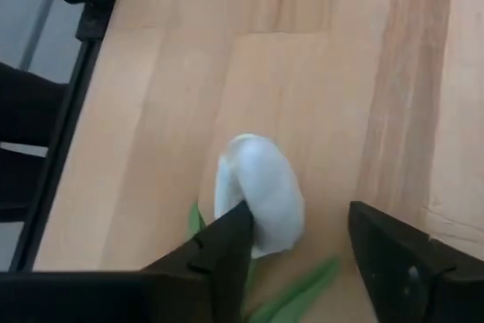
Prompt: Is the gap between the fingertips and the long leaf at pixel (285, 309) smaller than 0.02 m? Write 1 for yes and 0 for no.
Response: 0

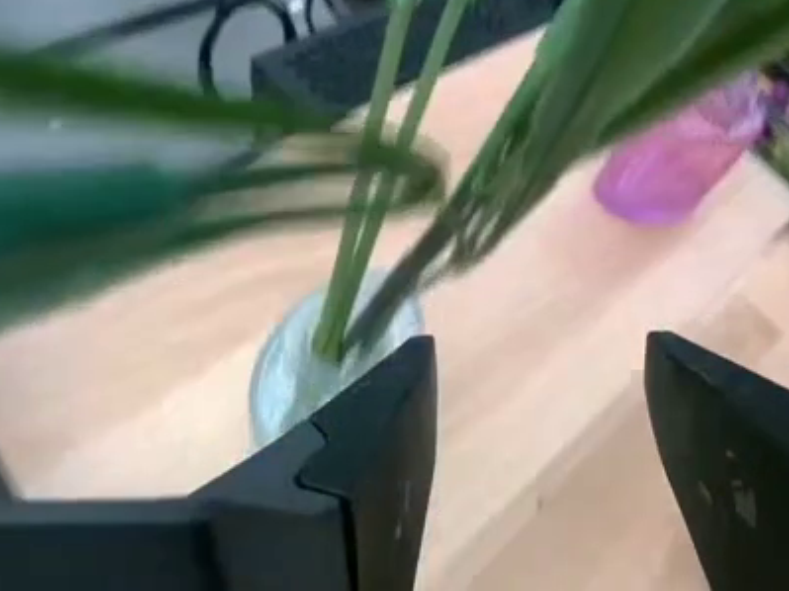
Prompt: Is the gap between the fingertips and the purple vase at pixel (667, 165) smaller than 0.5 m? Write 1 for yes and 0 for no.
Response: 1

